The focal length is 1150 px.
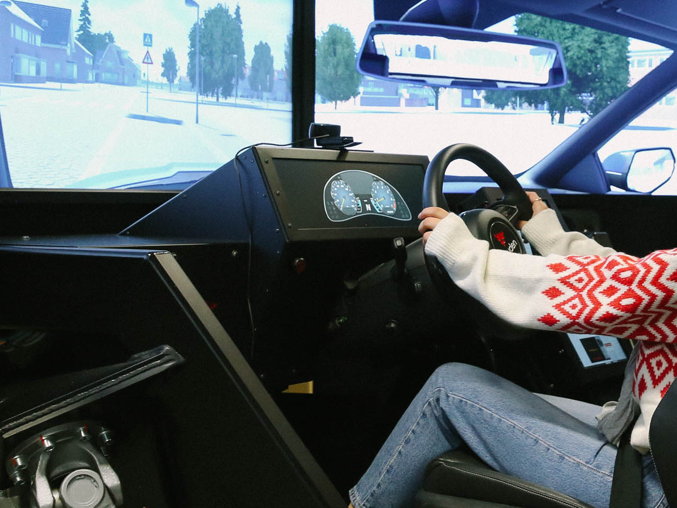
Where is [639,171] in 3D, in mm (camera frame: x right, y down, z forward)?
(939, -258, 3514)

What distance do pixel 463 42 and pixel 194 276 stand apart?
1.90 meters

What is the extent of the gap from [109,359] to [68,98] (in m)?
1.25

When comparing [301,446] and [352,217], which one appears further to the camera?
[352,217]

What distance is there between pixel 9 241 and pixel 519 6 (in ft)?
6.82

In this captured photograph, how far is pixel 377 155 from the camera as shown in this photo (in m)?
2.19

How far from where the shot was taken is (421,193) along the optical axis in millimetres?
2266

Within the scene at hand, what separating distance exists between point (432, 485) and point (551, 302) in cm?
35

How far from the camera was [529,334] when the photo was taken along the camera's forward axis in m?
1.94

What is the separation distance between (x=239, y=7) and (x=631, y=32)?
1199mm

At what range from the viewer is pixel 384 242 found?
2.11m

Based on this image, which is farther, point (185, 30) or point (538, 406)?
point (185, 30)

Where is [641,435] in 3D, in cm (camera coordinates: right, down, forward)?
(47, 29, 175)

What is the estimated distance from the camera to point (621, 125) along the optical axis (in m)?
3.53

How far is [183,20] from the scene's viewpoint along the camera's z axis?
3.14m

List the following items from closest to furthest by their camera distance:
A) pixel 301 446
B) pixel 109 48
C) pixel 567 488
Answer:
1. pixel 301 446
2. pixel 567 488
3. pixel 109 48

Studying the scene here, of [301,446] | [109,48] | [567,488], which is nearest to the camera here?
[301,446]

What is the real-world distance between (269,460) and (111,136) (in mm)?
1638

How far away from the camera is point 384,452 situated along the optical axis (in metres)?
2.04

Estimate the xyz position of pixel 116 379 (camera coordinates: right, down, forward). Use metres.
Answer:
(-0.28, 0.16, 1.58)

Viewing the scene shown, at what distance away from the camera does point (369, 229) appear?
2070 mm

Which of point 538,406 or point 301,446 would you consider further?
point 538,406

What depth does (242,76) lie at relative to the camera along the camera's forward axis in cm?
332
